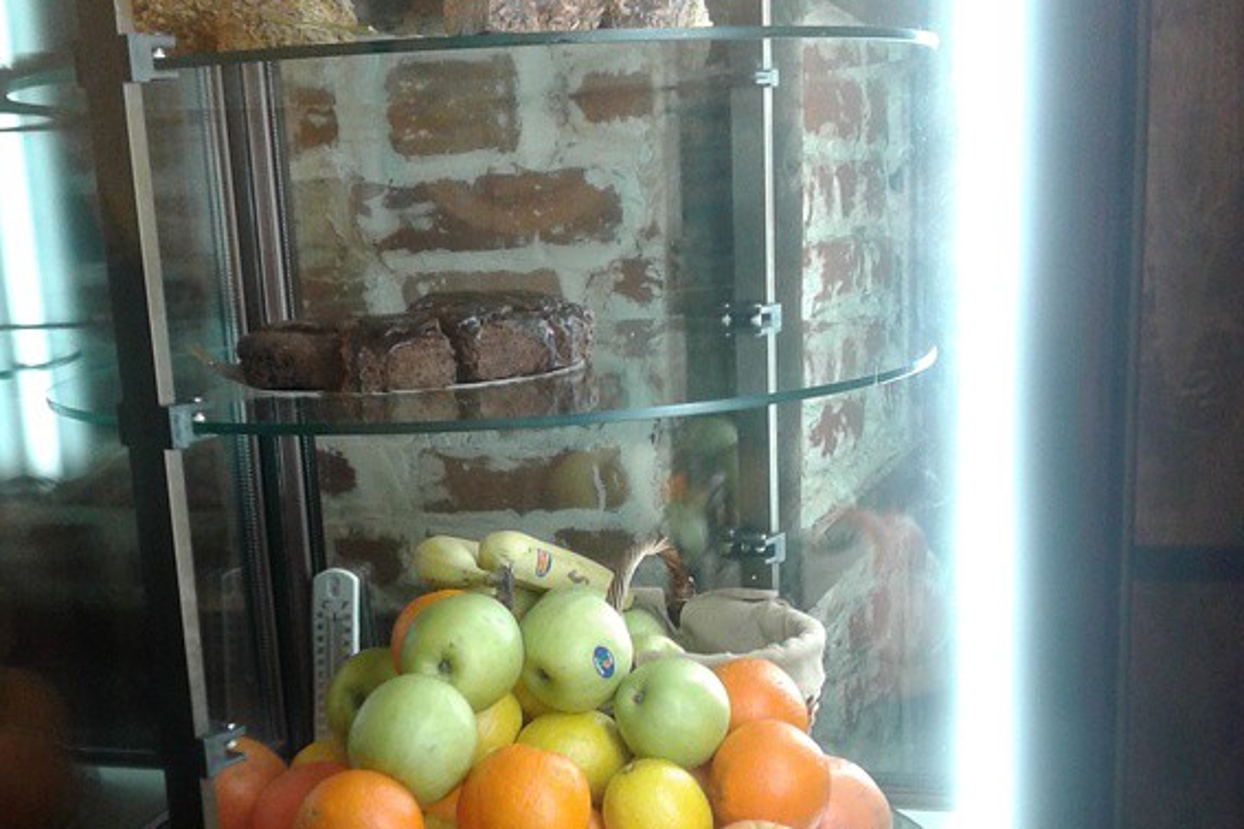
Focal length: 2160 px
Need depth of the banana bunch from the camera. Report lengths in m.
1.47 m
